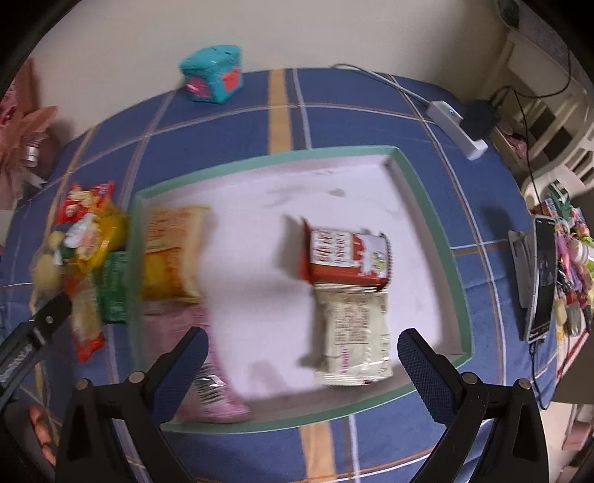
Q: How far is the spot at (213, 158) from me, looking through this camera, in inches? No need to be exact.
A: 9
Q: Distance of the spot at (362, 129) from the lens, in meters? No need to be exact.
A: 0.25
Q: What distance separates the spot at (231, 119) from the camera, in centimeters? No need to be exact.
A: 26
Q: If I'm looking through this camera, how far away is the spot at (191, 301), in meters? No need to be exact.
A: 0.16
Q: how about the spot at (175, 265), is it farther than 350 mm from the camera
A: no
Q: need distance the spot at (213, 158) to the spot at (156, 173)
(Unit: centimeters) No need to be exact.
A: 8
